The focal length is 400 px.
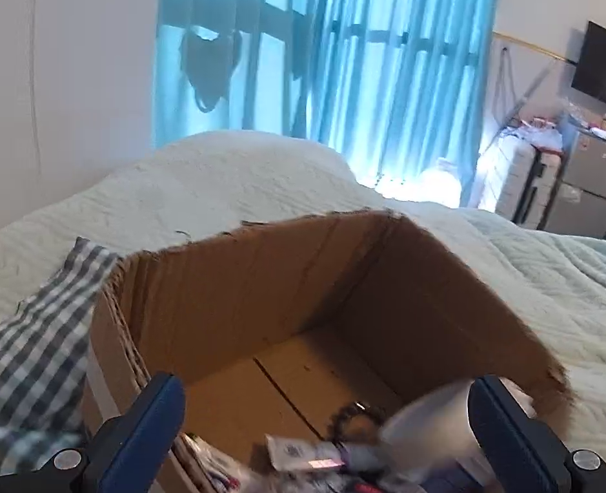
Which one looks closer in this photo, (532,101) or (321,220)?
(321,220)

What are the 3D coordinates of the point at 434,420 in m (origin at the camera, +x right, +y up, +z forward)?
(0.090, -0.120, 0.246)

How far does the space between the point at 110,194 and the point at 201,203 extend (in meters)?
0.123

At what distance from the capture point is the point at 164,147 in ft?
2.095

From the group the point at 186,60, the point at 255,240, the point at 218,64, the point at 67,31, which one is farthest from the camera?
the point at 218,64

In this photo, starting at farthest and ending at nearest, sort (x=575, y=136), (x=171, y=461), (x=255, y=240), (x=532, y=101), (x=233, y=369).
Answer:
(x=532, y=101) → (x=575, y=136) → (x=233, y=369) → (x=255, y=240) → (x=171, y=461)

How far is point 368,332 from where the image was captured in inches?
14.63

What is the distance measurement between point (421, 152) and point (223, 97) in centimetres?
143.8

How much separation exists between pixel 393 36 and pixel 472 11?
0.482m

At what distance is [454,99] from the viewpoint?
2.023 meters

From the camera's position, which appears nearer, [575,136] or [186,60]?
[186,60]

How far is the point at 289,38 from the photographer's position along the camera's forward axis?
145.4 centimetres

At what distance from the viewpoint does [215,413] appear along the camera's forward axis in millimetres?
276

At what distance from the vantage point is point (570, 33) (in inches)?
63.09

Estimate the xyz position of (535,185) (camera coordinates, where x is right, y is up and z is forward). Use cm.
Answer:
(113.4, 31.8, 169.9)

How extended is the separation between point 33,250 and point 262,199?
32.6 cm

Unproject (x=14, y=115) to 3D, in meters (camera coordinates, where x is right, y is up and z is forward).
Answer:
(-0.400, 0.186, 0.421)

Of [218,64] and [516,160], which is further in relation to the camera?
[516,160]

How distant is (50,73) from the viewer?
459 mm

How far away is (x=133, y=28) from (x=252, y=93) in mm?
823

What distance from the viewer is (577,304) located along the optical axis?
1.728ft

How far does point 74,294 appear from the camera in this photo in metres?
0.287

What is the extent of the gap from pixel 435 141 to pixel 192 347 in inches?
86.65
